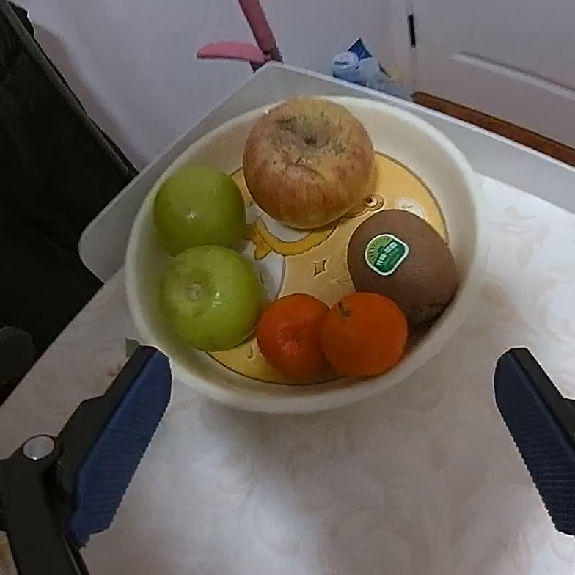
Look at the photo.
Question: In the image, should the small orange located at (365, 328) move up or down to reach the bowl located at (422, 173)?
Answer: up

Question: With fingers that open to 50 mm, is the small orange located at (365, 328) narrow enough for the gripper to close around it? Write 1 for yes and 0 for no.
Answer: 1

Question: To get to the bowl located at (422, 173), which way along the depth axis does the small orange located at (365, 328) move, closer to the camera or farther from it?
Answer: farther

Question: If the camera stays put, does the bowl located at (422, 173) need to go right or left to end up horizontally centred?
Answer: left

